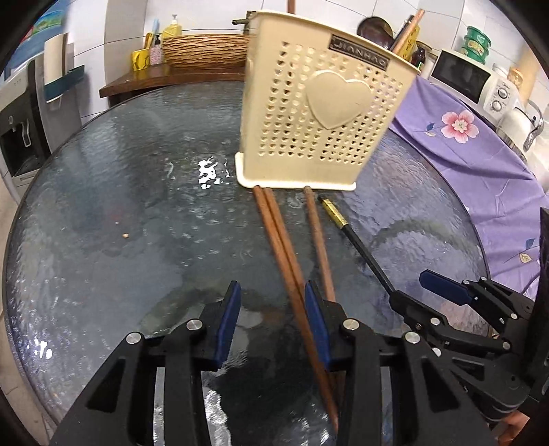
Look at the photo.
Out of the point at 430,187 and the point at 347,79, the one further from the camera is the point at 430,187.
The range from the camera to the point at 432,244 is 20.7 centimeters.
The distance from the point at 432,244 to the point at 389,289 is 11.9 centimeters.
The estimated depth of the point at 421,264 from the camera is 18.3 centimeters.
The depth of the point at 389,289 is 15.2 centimeters.
